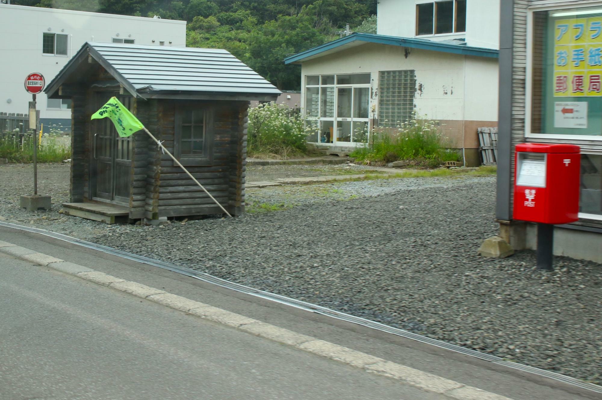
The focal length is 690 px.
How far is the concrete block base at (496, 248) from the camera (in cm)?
769.9
